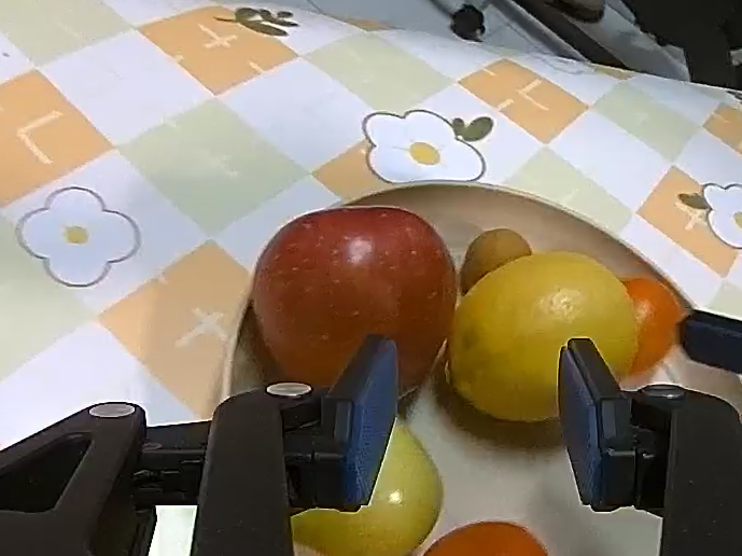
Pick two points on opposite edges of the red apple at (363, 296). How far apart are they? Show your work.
True size ~ 5.9 cm
Edge pixels: (253, 290), (455, 302)
Apparent size = sqrt((455 - 253)**2 + (302 - 290)**2) = 202 px
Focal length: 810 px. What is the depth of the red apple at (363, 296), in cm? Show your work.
Depth = focal length * true size / apparent size = 810 * 5.9 / 202 = 23.7 cm
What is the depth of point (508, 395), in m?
0.250
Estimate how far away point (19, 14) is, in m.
0.319
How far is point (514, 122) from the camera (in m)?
0.407
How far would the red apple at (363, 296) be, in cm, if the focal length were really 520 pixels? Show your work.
Depth = focal length * true size / apparent size = 520 * 5.9 / 202 = 15.2 cm
